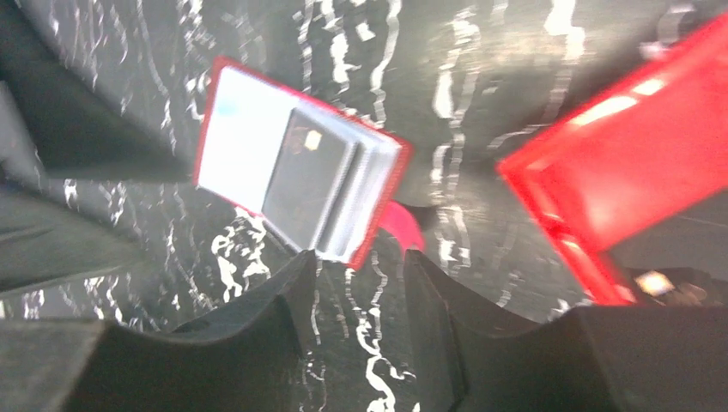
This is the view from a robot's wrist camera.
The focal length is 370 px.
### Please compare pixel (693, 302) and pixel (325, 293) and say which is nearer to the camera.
pixel (693, 302)

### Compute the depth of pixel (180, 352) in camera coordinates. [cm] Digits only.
4.4

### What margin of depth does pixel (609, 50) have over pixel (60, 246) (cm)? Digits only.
5.6

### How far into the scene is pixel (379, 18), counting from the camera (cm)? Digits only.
22.5

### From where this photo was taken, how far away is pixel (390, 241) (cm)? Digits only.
26.8

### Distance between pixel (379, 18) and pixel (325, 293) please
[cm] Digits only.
20.4

